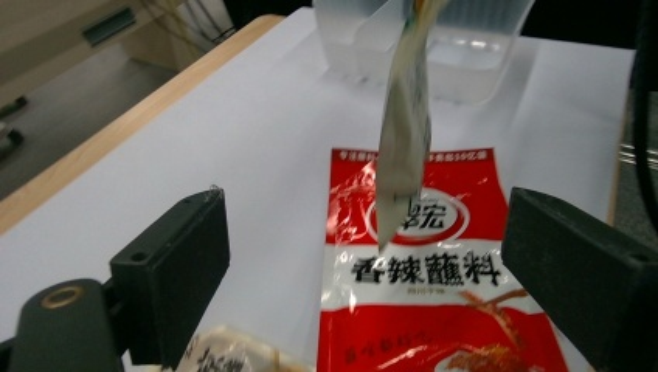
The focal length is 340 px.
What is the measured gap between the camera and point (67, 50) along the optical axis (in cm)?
118.2

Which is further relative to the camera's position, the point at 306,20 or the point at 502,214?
the point at 306,20

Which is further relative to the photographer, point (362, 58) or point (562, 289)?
point (362, 58)

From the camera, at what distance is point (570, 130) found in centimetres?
33.6

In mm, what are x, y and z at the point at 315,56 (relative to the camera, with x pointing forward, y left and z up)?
(490, 18, 188)

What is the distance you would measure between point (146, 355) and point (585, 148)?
0.386 m

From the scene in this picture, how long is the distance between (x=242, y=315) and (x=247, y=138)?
20.5 centimetres

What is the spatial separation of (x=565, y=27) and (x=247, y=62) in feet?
1.916

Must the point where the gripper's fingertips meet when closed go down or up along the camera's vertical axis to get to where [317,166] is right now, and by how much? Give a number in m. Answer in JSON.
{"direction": "up", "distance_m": 0.026}

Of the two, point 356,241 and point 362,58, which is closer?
point 356,241

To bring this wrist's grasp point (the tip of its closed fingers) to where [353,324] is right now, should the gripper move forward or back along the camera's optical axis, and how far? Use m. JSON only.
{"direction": "forward", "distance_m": 0.112}

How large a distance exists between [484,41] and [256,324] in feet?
1.451

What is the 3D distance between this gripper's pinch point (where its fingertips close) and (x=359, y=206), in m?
0.194

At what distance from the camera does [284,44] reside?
52.7 centimetres

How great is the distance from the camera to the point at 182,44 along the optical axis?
1546mm

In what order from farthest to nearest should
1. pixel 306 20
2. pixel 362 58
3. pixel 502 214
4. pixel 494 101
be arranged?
pixel 306 20 → pixel 362 58 → pixel 494 101 → pixel 502 214

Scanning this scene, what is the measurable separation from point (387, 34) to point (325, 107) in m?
0.152

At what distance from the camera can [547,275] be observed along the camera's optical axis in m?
0.079

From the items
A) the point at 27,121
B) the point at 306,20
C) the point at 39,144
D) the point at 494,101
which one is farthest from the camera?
the point at 27,121

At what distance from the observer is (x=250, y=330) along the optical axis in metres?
0.248

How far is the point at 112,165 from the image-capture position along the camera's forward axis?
390mm

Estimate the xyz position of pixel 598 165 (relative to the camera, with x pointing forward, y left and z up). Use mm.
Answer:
(305, -247, 18)

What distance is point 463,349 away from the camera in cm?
20.0

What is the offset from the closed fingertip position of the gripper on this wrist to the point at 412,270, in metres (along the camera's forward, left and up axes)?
(0.147, -0.054, -0.059)

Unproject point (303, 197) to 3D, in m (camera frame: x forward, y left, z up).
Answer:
(0.323, 0.024, -0.012)

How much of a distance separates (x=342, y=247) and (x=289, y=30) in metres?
0.422

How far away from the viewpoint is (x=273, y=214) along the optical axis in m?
0.315
